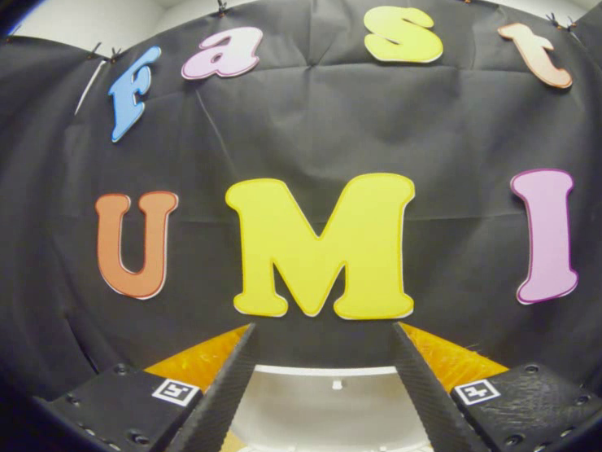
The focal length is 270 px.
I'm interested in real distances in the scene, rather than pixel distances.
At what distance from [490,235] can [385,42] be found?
540mm

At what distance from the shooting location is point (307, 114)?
0.485 metres

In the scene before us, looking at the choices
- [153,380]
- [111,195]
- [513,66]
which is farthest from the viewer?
[111,195]

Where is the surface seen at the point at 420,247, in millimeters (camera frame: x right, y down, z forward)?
(211, 46, 430)

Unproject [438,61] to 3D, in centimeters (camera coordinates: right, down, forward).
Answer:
(29.9, -42.3, 41.3)

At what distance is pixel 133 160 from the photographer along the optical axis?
1.851 feet

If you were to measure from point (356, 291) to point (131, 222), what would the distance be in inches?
21.89

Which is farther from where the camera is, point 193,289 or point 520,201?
point 193,289

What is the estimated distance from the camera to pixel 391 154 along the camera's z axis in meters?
0.448

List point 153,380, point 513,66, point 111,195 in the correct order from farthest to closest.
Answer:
point 111,195 > point 513,66 > point 153,380

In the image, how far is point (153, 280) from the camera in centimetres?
53.1

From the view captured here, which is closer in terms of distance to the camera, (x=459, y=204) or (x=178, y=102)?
(x=459, y=204)

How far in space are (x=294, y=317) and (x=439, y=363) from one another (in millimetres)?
416

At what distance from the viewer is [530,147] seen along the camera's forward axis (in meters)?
0.354

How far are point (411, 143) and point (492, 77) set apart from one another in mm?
306

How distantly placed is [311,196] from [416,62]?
0.424m

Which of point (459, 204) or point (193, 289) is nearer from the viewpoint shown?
point (459, 204)

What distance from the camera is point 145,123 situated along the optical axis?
563 millimetres

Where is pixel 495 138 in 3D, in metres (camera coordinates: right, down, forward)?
(0.386, -0.198, 0.389)

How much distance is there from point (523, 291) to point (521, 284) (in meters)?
0.018

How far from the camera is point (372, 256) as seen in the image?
1.464 feet

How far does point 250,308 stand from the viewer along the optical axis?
1.615 ft

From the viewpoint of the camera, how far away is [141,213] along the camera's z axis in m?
0.549
